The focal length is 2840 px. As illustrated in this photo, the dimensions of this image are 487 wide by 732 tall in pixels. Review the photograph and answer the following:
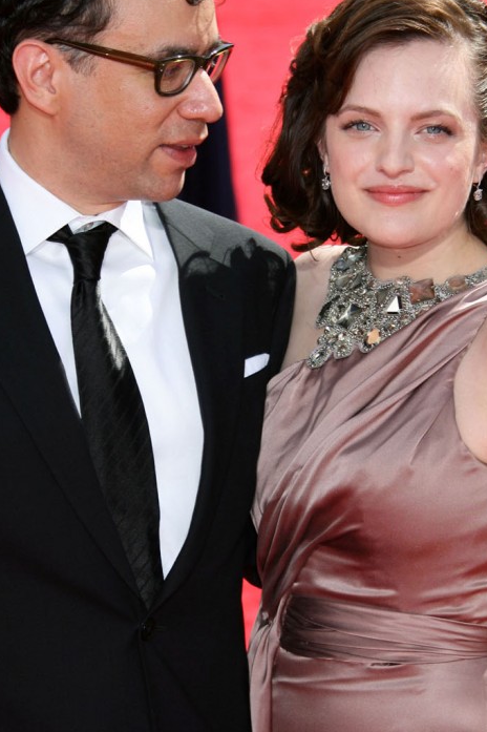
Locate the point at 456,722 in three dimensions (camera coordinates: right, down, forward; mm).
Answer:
(308, 516, 4116)

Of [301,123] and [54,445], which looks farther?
[301,123]

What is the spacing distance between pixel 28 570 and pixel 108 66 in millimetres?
814

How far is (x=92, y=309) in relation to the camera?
4.05 metres

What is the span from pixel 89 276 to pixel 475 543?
0.68m

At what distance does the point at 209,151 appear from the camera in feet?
29.7

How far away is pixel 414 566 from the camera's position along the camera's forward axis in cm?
408

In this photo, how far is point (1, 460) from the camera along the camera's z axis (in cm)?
381

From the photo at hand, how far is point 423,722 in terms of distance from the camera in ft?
13.6

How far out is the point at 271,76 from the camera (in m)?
16.6

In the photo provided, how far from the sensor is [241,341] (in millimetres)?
4418

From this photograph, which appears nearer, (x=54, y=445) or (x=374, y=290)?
(x=54, y=445)

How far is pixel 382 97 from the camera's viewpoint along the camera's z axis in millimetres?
4231

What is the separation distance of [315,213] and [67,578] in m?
1.28

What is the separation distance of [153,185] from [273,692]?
80 centimetres

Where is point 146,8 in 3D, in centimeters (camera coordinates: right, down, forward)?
(-14, -53, 422)

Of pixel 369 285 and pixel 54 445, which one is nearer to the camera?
pixel 54 445

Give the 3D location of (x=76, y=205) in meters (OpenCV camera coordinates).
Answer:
(-0.25, -0.24, 4.27)

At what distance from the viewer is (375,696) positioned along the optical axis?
4.18 m

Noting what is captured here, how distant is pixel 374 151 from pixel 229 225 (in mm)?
582

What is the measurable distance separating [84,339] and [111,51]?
48 centimetres
